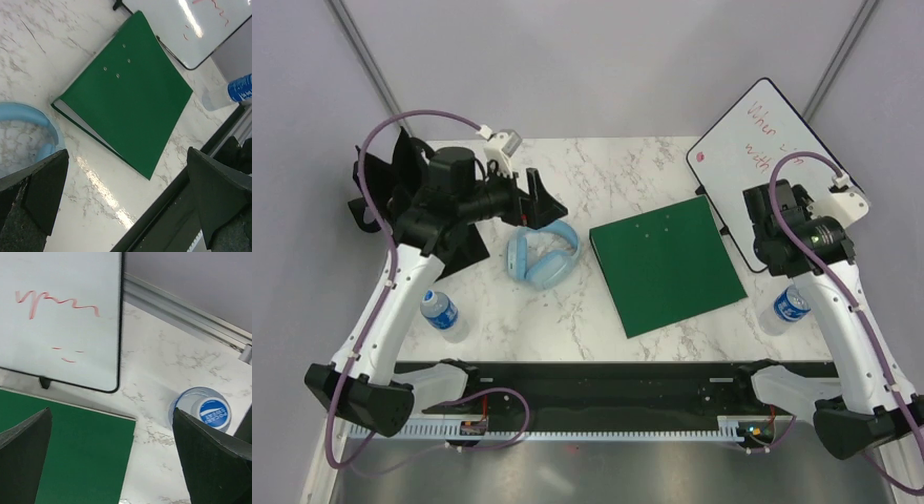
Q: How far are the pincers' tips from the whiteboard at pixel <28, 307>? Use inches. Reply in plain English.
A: Distance from the claw tips to the whiteboard at pixel <28, 307> is estimated at 10.0 inches.
